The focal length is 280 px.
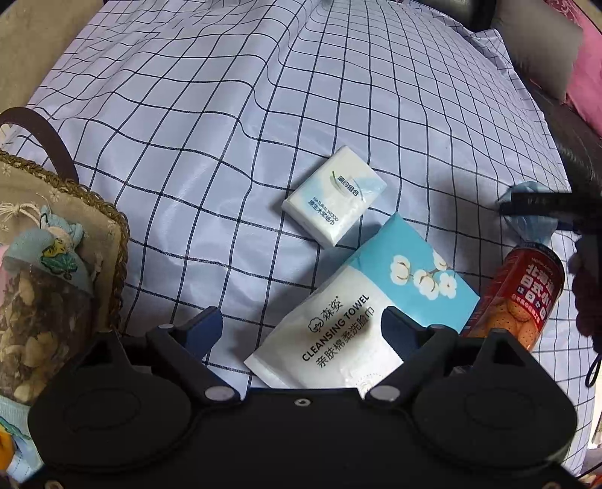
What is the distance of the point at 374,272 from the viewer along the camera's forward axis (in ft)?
0.584

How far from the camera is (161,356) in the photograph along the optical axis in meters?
0.072

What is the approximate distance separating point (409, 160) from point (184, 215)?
217 millimetres

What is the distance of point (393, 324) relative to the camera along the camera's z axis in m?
0.122

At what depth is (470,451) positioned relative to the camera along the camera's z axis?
34 millimetres

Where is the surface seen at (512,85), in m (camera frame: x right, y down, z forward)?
(0.544, -0.416, 0.488)

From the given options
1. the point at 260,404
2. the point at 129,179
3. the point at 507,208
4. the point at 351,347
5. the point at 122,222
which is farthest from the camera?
the point at 507,208

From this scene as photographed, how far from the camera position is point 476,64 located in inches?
15.88

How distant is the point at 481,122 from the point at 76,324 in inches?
18.48

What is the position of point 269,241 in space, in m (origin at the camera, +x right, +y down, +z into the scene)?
(-0.027, -0.003, 0.224)

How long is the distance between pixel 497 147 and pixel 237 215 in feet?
1.139

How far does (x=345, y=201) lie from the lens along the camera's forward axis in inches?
8.42

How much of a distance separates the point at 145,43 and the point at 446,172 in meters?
0.386

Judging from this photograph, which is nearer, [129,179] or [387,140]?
[129,179]

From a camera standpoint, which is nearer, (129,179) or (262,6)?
(129,179)

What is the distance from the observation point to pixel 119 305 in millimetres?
120

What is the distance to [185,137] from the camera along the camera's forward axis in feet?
0.654
